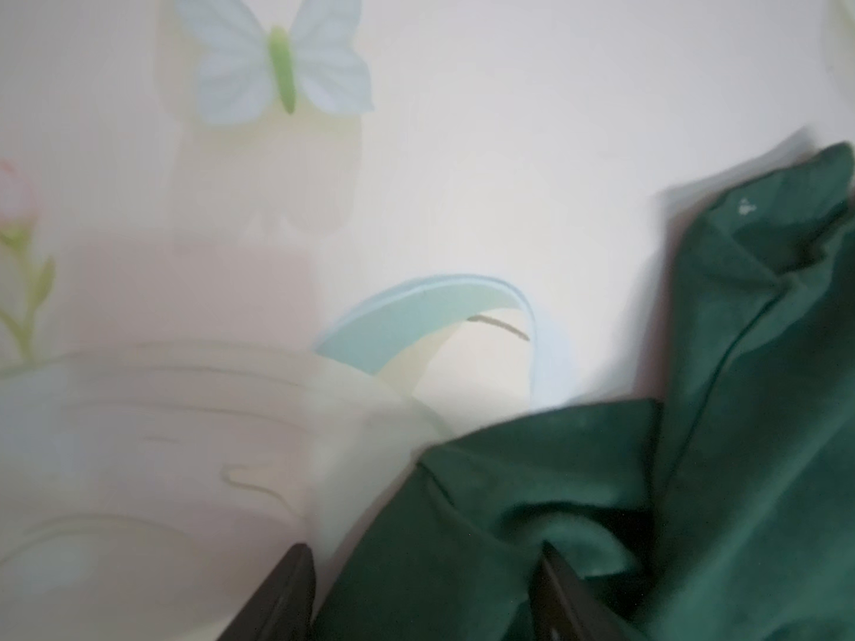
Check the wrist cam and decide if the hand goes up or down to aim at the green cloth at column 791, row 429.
Up.

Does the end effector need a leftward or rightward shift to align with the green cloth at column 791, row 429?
Right.

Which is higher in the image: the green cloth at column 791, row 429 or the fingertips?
The green cloth at column 791, row 429.

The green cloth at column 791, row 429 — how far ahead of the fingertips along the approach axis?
About 0.017 m.

